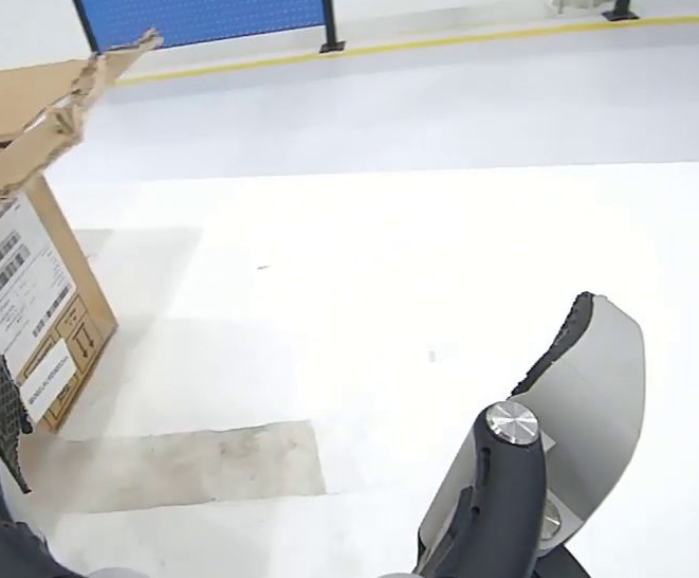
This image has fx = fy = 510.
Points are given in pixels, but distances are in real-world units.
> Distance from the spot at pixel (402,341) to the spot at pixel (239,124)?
about 2.0 m
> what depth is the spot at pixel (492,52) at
about 2.4 m
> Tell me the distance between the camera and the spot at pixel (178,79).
about 2.7 m
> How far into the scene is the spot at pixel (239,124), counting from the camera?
about 2.2 m
